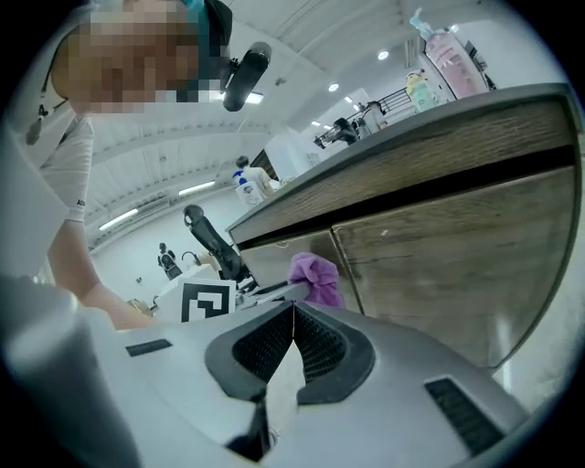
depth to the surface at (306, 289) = 206 millimeters
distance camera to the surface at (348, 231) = 196 millimeters
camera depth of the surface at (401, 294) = 178 millimeters
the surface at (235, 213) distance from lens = 4977 millimeters
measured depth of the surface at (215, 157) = 3224 millimeters
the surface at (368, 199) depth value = 155 millimeters
